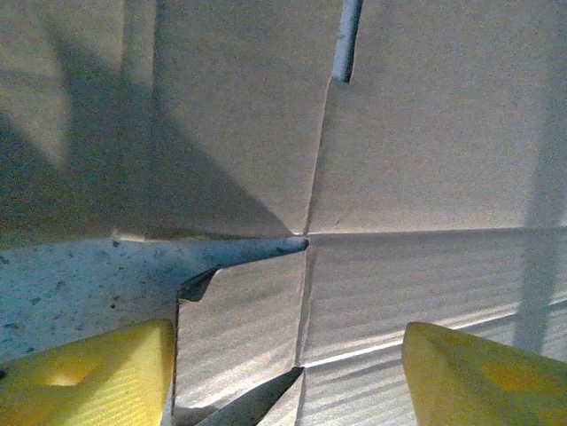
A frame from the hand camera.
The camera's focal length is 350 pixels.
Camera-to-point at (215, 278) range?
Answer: 10.4 centimeters
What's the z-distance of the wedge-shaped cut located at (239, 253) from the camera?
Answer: 10.7 centimeters
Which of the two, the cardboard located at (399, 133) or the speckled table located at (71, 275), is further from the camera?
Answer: the cardboard
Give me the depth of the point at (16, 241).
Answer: 7.9 centimeters
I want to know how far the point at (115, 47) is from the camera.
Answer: 7.7 centimeters
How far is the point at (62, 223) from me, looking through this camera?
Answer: 8.2 centimeters
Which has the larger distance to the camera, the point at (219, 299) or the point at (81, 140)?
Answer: the point at (219, 299)
